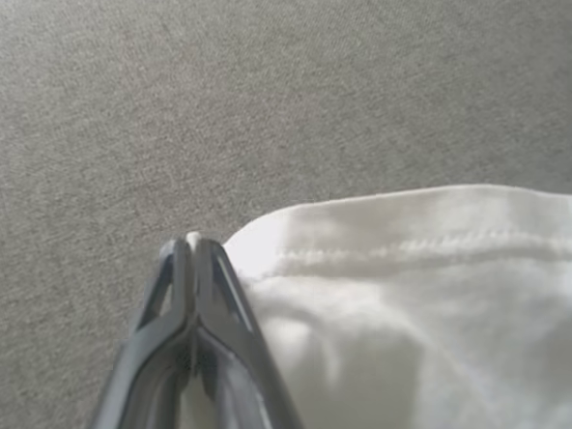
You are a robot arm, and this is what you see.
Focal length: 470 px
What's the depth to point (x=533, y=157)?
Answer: 12.9 centimetres
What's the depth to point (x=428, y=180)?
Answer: 12.1 centimetres
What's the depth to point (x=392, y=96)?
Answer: 12.9 centimetres
